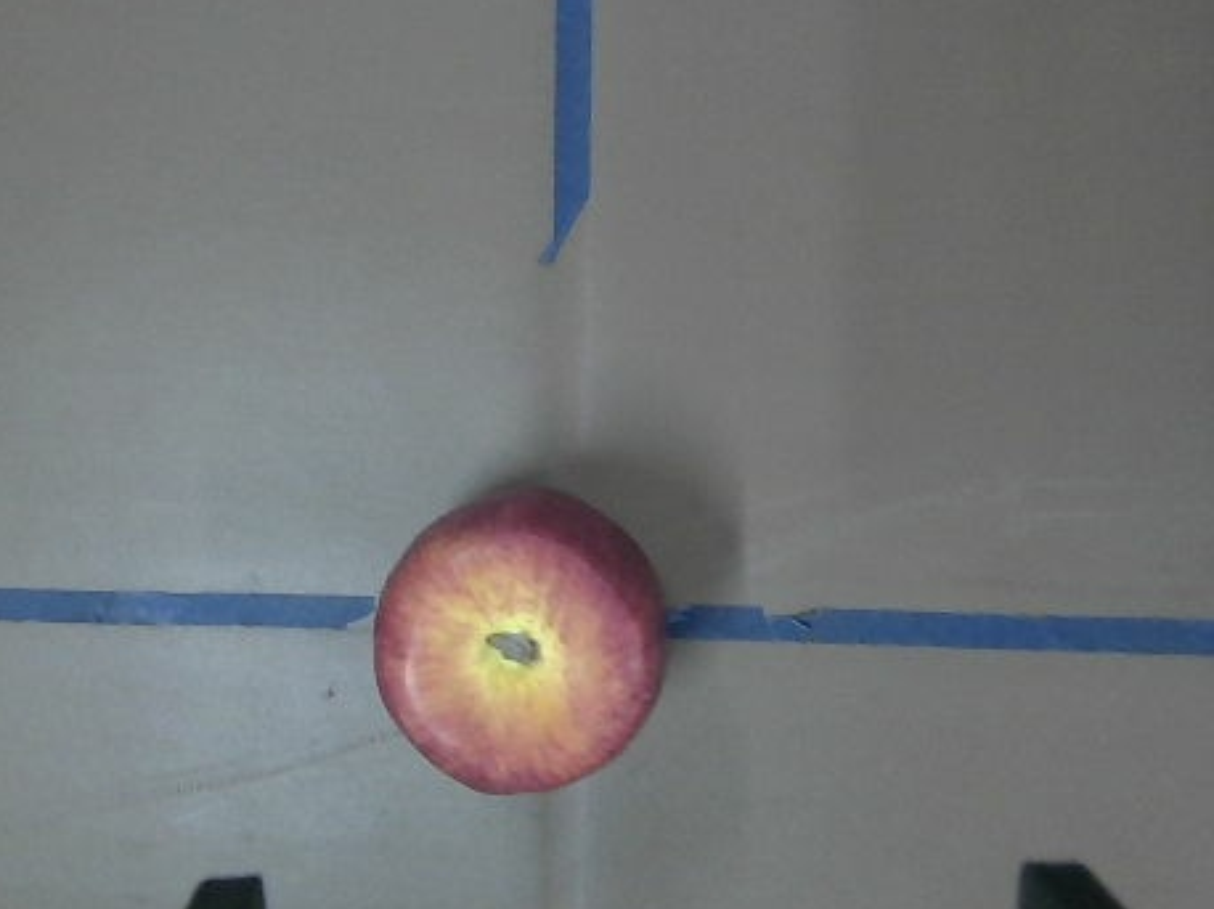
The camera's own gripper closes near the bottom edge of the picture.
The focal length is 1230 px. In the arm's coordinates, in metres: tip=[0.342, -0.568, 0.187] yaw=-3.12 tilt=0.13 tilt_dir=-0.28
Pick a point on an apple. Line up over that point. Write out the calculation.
Apple: pixel (518, 624)
Spot straight below the gripper: (664, 668)
Offset right in the image: about -0.034 m
Offset up in the image: about 0.012 m
Image right, in the arm's axes = (cos(yaw), sin(yaw)) = (cos(-3.12), sin(-3.12)) = (-1.000, -0.022)
Image up, in the arm's axes = (-sin(yaw), cos(yaw)) = (0.022, -1.000)
Move = offset right * image right + offset up * image up = -0.034 * (-1.000, -0.022) + 0.012 * (0.022, -1.000) = (0.034, -0.011) m
Goal = tip + move = (0.342, -0.568) + (0.034, -0.011) = (0.376, -0.579) m
Length of the move = sqrt(0.034^2 + (-0.011)^2) = 0.036 m
Lined up before moving (within 0.02 m)? 0.036 >= 0.02, so no
